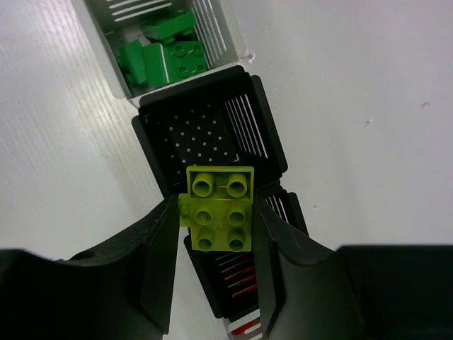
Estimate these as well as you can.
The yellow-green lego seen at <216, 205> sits 0.014 meters from the gripper's fingertips.
